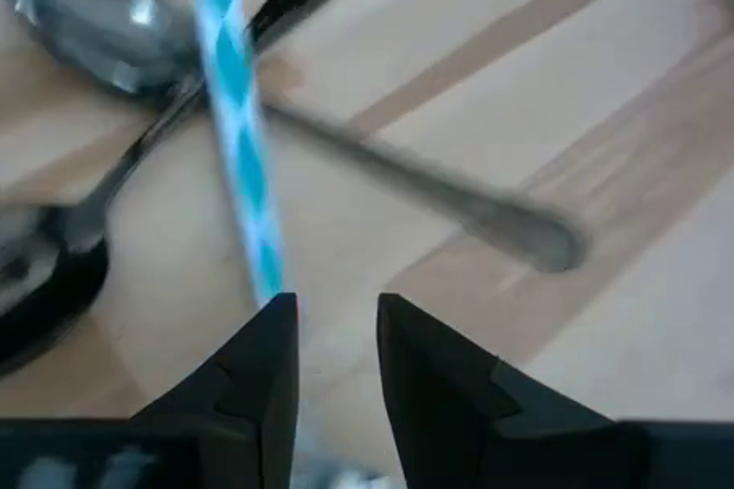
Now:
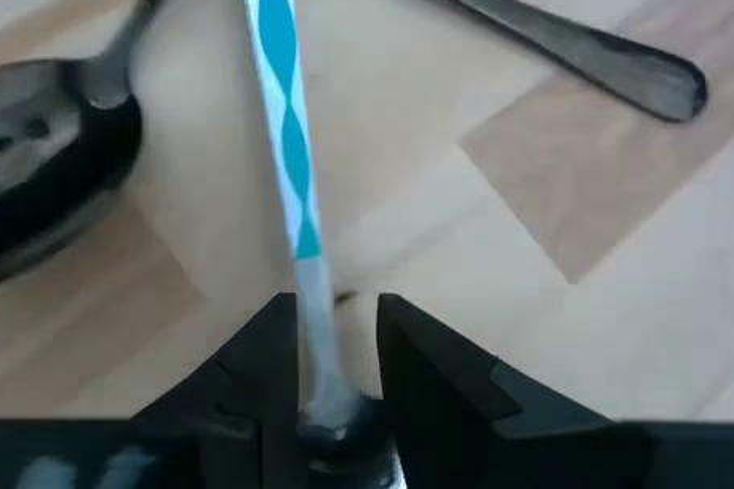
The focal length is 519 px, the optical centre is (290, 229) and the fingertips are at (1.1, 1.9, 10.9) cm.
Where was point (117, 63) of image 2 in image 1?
[96, 211]
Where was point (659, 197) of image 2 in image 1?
[546, 338]
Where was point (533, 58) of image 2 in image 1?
[443, 219]
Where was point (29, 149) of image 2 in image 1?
[10, 288]
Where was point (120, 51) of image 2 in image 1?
[99, 202]
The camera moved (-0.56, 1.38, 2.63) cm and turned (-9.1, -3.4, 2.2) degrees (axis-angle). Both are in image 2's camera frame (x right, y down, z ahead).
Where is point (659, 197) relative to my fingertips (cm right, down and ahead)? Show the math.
Same point in image 1: (546, 338)
Lens distortion: small
Corrected for the turn = (546, 338) rotated by (9.1, 3.4, -2.2) degrees = (583, 246)
Parallax in x = 583 - 659 = -76 px
Pixels from centre = 583 - 290 = 293 px
Depth = (focal length * move right - pixels from centre * move ahead) / parallax = (519 * (-0.56) - 293 * 2.63) / (-76) = (-290.64 - 770.59) / (-76) = -1061.23 / (-76) = 14.0 cm
Right of the camera = (x - centre x) * depth / focal length = (659 - 290) * 14.0 / 519 = 10.0 cm
Down from the camera = (y - centre y) * depth / focal length = (197 - 229) * 14.0 / 519 = -0.9 cm
Offset = (right, down, depth) - fingertips = (10.0, -0.9, 14.0) - (1.1, 1.9, 10.9) = (8.9, -2.8, 3.1) cm
Is that point where the fingertips would close? no
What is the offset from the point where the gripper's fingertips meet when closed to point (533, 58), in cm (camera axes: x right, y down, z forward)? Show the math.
Same point in image 1: (443, 219)
Lens distortion: small
Corrected for the turn = (443, 219) rotated by (9.1, 3.4, -2.2) degrees = (478, 128)
Parallax in y = 128 - 58 = 70 px
Pixels from centre = 128 - 229 = -101 px
Depth = (focal length * move down - pixels from centre * move ahead) / parallax = (519 * 1.38 - (-101) * 2.63) / 70 = (716.22 - (-265.63)) / 70 = 981.85 / 70 = 14.0 cm
Right of the camera = (x - centre x) * depth / focal length = (533 - 290) * 14.0 / 519 = 6.6 cm
Down from the camera = (y - centre y) * depth / focal length = (58 - 229) * 14.0 / 519 = -4.6 cm
Offset = (right, down, depth) - fingertips = (6.6, -4.6, 14.0) - (1.1, 1.9, 10.9) = (5.5, -6.5, 3.1) cm
Is that point where the fingertips would close? no
